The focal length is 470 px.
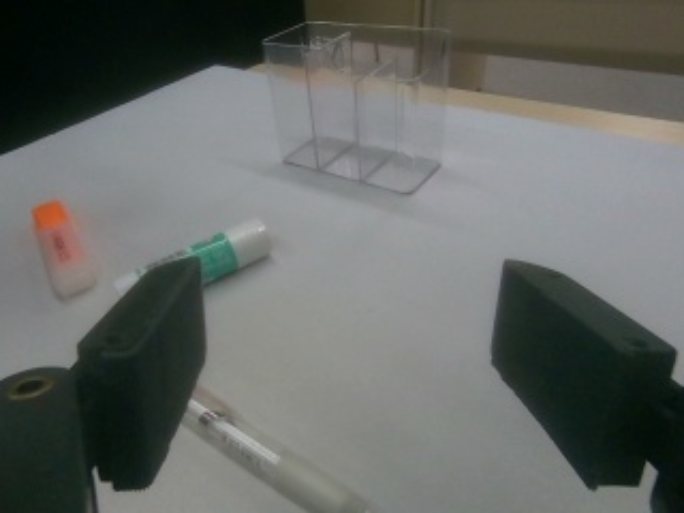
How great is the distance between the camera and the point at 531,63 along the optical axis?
159.8 centimetres

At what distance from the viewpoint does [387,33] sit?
1.131 ft

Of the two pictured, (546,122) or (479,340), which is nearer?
(479,340)

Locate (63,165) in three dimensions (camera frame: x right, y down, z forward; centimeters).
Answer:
(-27.2, -8.9, 43.0)

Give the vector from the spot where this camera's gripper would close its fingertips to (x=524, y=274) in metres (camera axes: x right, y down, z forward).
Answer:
(0.036, -0.005, -0.019)

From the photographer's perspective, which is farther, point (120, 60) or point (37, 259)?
point (120, 60)

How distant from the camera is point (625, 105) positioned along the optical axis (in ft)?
4.996

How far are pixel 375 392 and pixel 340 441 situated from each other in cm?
3.0

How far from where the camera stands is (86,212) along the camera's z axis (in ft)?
1.188

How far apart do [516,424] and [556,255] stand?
12.4 cm

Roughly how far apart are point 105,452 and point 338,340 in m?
0.186

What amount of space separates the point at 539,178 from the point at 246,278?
0.232 meters

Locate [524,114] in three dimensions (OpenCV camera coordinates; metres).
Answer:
(0.189, -0.148, 0.497)

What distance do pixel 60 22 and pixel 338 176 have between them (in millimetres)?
886

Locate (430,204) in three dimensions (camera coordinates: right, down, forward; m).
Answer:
(0.063, -0.038, 0.342)

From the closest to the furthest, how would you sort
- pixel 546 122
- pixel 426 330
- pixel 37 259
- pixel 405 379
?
pixel 405 379, pixel 426 330, pixel 37 259, pixel 546 122

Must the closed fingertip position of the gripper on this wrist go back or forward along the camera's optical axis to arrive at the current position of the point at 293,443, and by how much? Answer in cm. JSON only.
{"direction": "forward", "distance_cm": 9.1}

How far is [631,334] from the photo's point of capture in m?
0.074

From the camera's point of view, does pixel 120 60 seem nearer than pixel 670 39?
Yes

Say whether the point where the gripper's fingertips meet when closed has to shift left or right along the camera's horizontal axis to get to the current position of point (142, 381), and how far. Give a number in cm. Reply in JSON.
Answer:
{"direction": "left", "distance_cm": 2.9}

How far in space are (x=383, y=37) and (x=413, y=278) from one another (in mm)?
187

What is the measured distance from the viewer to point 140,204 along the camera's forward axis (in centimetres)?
36.7

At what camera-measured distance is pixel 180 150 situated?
0.439m

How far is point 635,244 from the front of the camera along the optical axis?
0.296m

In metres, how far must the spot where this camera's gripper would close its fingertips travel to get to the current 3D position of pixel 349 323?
0.146

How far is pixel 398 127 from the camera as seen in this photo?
32.5 centimetres

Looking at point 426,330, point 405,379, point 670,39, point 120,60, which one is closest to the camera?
point 405,379
